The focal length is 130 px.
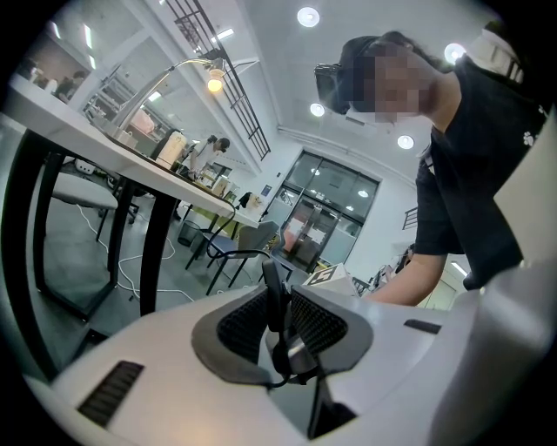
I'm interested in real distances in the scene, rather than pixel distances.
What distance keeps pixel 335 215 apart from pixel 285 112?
4.408 m

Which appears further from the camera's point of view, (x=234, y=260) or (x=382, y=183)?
(x=382, y=183)

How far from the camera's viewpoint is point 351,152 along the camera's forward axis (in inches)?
164.39

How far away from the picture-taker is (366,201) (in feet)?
14.203

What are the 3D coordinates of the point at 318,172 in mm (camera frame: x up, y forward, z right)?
(1929, 4865, 1579)

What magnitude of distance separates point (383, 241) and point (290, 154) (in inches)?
184.33

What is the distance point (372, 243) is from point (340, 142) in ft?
12.760

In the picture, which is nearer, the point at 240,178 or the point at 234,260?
the point at 234,260

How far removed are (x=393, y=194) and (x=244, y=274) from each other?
540.3 cm

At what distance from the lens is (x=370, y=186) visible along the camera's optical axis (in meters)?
4.392

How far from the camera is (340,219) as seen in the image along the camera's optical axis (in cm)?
440.9

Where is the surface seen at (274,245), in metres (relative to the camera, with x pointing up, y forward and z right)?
(-0.310, 1.729, -0.055)

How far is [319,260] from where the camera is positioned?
4304mm

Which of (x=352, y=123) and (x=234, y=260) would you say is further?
(x=352, y=123)

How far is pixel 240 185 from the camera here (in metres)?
5.068

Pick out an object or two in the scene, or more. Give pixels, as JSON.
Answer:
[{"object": "lamp", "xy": [212, 84]}, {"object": "white table", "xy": [77, 139]}]

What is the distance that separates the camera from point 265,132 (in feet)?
14.446

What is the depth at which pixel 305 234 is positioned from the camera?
4.548 metres
